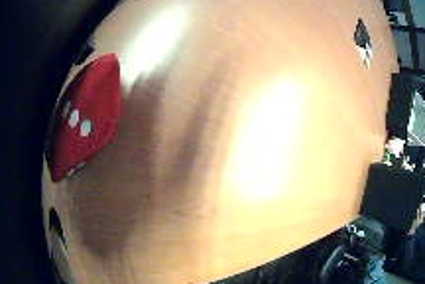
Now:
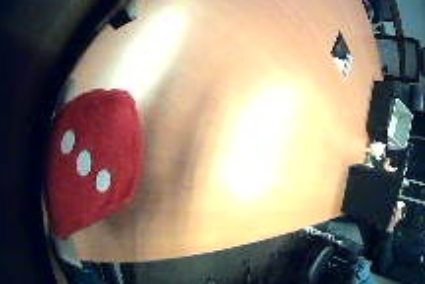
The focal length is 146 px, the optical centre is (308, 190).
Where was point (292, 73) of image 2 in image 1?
[311, 59]
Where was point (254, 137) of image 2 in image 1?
[268, 135]
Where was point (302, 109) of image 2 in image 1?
[323, 101]
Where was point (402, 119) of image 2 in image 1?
[421, 114]
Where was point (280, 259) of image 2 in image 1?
[293, 258]
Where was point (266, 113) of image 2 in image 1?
[282, 105]
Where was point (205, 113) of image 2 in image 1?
[202, 106]
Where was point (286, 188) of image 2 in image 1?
[305, 195]
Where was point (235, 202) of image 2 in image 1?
[246, 217]
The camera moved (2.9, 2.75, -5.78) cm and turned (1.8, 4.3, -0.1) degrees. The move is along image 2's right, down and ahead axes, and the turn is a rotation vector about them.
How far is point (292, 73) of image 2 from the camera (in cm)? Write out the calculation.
Match in image 1: (311, 59)
Lens distortion: too large to triangulate
Depth ≈ 29.5 cm
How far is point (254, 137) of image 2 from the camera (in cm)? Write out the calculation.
Match in image 1: (268, 135)
Lens distortion: small
Corrected for the turn = (268, 135) rotated by (-1.8, -4.3, 0.1) degrees = (257, 139)
Disparity in x = 257 - 254 = 3 px, too small to triangulate
Depth ≈ 27.3 cm
